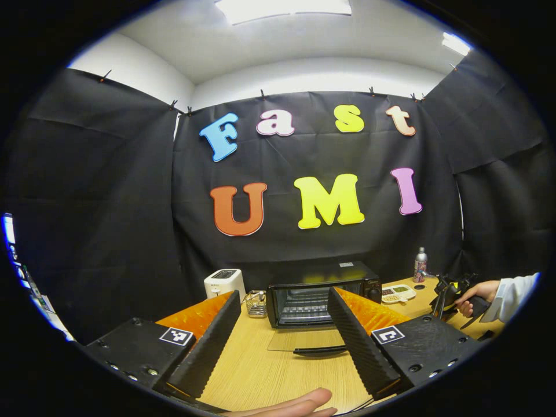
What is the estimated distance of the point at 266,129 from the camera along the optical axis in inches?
38.49

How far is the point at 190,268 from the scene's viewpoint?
893mm

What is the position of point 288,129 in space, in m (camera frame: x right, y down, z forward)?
(0.054, -0.512, 0.968)

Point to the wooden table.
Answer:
(264, 370)

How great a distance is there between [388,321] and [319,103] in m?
1.224

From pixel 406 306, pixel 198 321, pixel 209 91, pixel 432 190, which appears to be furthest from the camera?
pixel 209 91

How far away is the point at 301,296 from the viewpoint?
2.082 ft

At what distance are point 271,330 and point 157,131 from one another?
1.214 meters

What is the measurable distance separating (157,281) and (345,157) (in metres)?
1.198

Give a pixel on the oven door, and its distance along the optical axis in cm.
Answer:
(304,340), 37.5 cm

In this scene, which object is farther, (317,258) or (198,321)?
(317,258)

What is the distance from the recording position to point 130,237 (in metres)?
0.629

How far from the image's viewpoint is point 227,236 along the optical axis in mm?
896

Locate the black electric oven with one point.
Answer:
[322, 291]

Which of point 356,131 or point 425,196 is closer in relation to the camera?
point 425,196

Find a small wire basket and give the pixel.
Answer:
[256,304]

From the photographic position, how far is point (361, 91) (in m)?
0.922

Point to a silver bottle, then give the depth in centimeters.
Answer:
(420, 264), 56.1 centimeters

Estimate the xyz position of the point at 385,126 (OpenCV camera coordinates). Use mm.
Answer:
(626, -556, 859)

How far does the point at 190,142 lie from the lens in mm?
985

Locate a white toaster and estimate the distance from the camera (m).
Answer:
[225, 284], 0.589 m

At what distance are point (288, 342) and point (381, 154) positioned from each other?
102.1 centimetres

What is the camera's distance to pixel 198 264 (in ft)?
2.948
